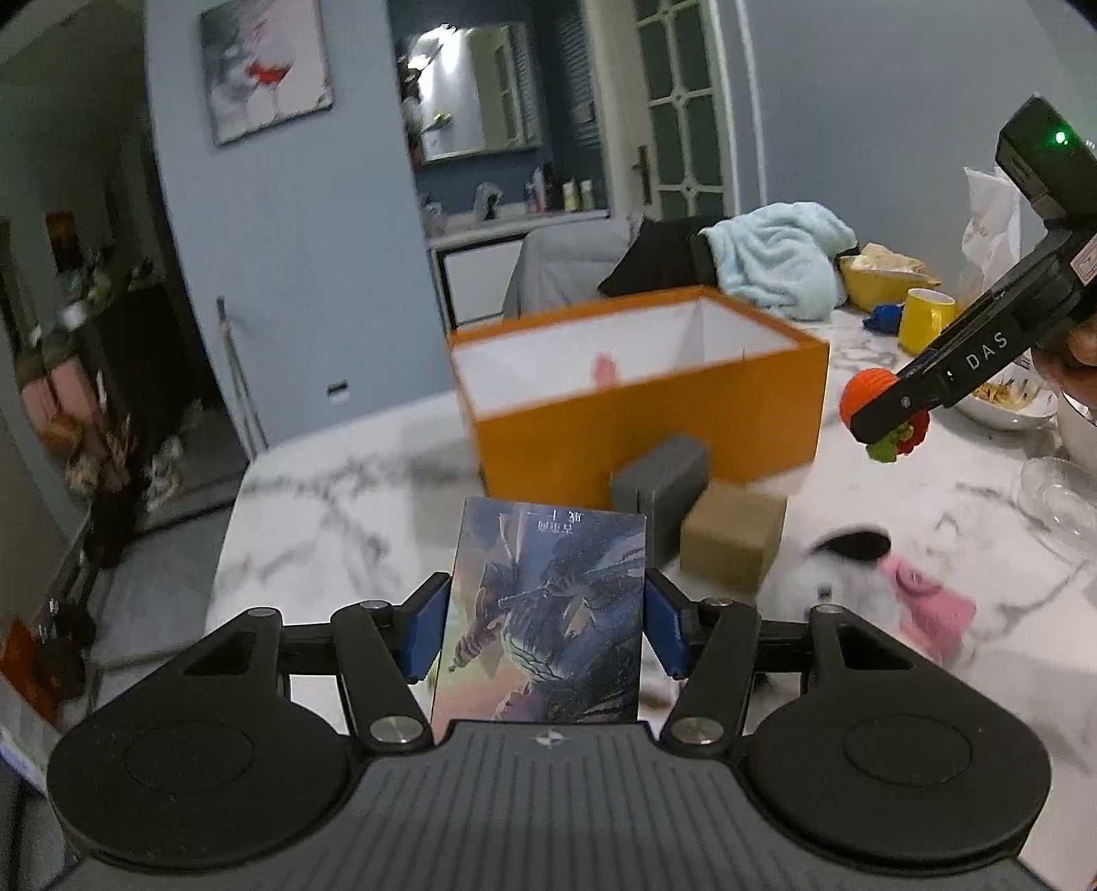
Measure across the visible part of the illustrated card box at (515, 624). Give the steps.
Physical size ≈ 5.0 cm
Endpoints: (447, 617), (641, 638)
Size in pixels = √((641 - 447)² + (638 - 617)²) = 195 px
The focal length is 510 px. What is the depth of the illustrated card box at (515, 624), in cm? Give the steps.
Distance = focal length · physical size / size in pixels = 510 · 5.0 / 195 = 13.1 cm
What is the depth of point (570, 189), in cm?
206.9
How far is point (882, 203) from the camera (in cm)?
83.3
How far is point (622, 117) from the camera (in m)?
1.719
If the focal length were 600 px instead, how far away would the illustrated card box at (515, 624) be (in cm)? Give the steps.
Distance = focal length · physical size / size in pixels = 600 · 5.0 / 195 = 15.4 cm
